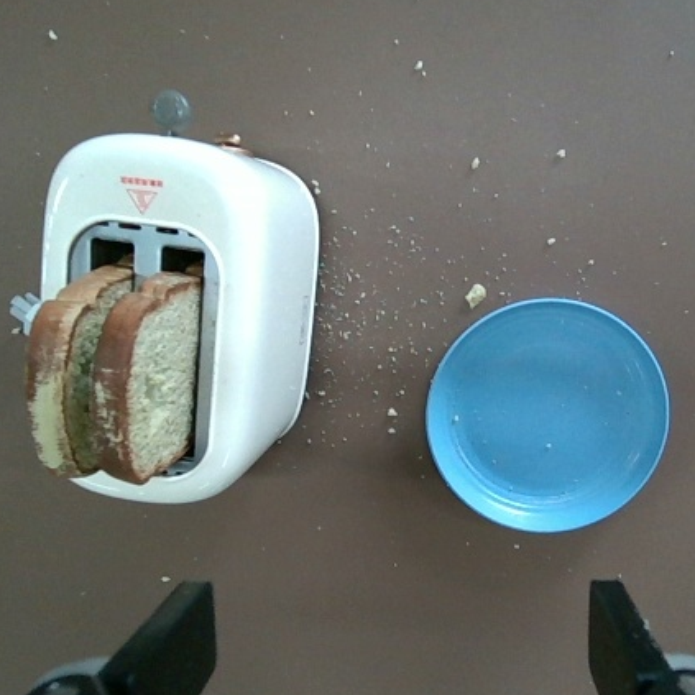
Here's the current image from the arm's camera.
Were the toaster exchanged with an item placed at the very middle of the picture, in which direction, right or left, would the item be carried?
left
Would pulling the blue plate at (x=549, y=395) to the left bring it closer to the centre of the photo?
yes
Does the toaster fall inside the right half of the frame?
no
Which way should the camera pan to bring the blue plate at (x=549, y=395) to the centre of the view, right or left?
right
